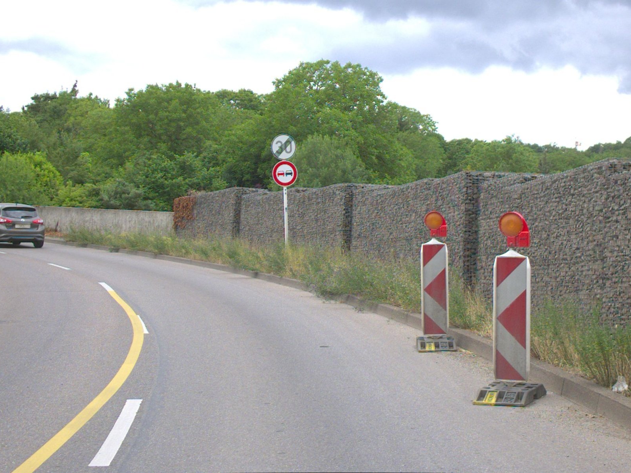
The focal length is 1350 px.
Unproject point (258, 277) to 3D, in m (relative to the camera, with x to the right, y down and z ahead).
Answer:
(-1.29, 0.93, 30.49)

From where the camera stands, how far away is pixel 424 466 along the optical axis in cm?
830

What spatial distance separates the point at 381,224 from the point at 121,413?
17.8m

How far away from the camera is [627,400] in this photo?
1023cm

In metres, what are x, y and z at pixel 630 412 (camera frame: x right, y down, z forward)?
(2.30, 1.28, 9.87)

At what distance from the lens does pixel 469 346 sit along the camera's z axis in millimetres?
15280

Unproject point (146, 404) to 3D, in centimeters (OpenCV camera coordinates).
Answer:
(-138, 136, 1103)

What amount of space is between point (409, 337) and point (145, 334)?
334cm

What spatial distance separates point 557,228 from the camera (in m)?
15.7

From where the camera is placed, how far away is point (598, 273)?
1409 cm

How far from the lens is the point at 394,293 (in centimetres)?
2098

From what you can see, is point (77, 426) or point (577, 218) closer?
point (77, 426)

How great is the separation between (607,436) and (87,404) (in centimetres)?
425

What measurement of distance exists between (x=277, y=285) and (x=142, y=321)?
8605 millimetres

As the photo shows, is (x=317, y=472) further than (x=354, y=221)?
No

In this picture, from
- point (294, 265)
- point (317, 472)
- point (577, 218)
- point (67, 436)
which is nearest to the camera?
point (317, 472)

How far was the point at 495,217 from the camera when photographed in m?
19.2

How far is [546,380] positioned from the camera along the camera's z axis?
12073mm

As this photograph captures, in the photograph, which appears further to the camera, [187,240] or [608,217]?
[187,240]

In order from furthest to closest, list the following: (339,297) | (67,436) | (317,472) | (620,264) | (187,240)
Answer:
(187,240) > (339,297) > (620,264) > (67,436) > (317,472)

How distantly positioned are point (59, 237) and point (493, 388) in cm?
3565

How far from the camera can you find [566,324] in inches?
479

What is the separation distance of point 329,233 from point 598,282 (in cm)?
1475
